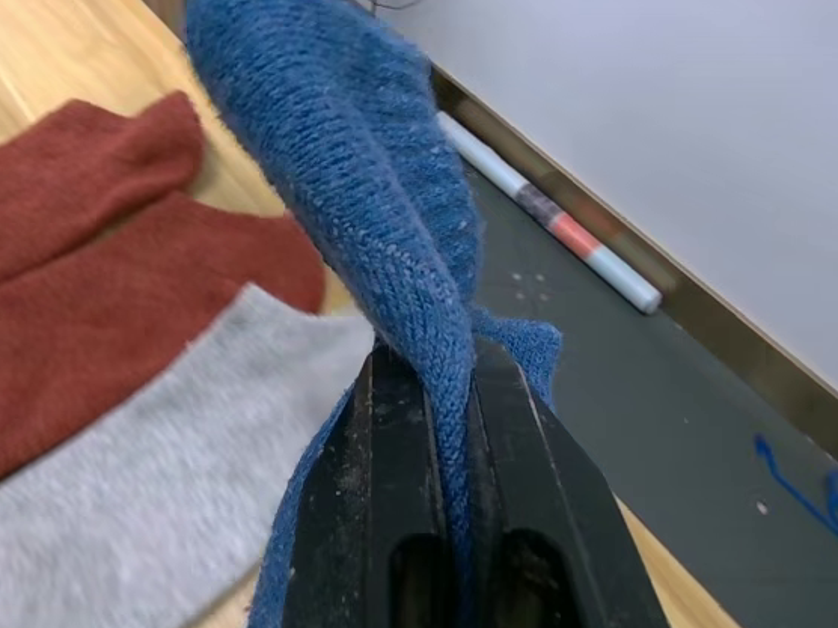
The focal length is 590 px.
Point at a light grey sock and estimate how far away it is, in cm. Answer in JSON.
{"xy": [110, 544], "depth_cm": 19.0}
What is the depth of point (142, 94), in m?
0.335
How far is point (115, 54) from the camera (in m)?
0.358
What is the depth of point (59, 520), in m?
0.192
